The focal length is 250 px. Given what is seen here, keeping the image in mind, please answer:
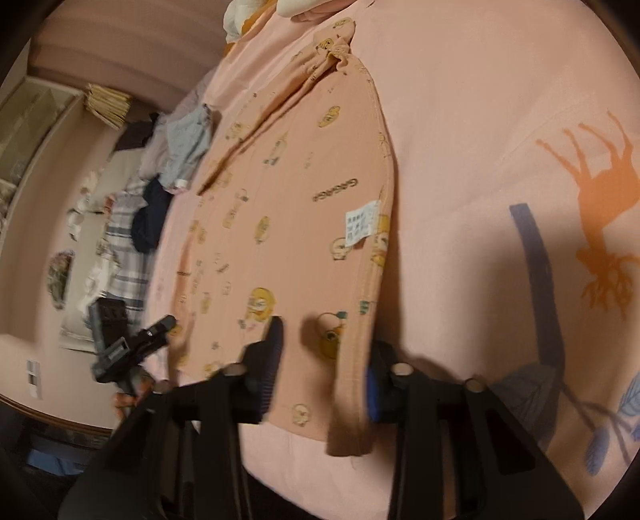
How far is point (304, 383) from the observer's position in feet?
0.39

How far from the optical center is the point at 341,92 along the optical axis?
17.1 cm

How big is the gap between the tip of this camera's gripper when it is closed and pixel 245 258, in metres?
0.10

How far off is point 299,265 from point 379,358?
79mm

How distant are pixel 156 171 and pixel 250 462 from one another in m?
1.08

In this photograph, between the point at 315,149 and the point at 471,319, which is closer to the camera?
the point at 471,319

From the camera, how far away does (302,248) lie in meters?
0.15

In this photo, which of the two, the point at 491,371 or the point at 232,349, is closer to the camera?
the point at 491,371

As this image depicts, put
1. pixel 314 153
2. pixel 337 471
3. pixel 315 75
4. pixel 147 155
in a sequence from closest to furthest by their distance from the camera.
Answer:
pixel 337 471, pixel 314 153, pixel 315 75, pixel 147 155

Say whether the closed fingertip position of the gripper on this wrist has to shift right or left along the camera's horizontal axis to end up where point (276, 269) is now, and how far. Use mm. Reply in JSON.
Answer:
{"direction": "left", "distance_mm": 31}

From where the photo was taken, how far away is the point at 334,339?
114mm

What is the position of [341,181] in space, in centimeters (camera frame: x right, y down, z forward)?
(1.2, -4.8, 14.0)

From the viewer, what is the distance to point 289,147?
0.20m

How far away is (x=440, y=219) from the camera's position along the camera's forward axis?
94 millimetres

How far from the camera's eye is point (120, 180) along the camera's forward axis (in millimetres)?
989

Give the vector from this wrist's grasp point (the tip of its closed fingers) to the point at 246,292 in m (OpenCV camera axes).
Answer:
(-0.059, -0.014, 0.056)

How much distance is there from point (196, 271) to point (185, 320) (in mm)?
68

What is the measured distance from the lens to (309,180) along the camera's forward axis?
164mm

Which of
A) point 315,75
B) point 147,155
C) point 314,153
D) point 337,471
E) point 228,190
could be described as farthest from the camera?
point 147,155

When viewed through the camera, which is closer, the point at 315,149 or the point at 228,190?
the point at 315,149

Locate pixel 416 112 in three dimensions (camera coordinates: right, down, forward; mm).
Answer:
(54, -86, 114)

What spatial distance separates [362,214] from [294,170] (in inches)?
3.61

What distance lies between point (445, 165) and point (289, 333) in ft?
0.40

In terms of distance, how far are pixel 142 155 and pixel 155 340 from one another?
53.89 inches

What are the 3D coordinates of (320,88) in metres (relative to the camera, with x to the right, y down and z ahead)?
(-0.001, -0.175, 0.202)

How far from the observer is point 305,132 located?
0.19 meters

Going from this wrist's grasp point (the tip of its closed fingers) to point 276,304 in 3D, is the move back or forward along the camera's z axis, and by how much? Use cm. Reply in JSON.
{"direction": "forward", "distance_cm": 2.5}
